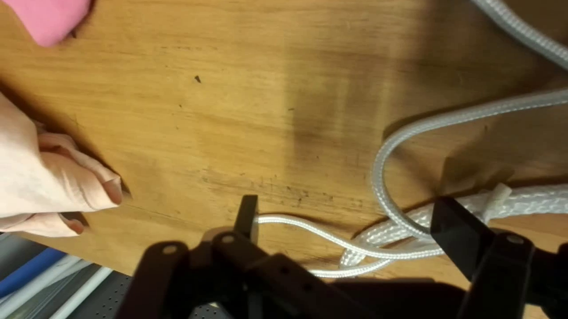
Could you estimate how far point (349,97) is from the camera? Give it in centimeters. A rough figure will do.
17 centimeters
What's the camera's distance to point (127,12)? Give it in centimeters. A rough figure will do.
19 centimeters
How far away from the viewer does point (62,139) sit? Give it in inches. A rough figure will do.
11 inches
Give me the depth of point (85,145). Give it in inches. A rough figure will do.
11 inches
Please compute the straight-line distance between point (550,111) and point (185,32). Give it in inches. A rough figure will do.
7 inches
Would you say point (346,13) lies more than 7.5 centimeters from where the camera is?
Yes
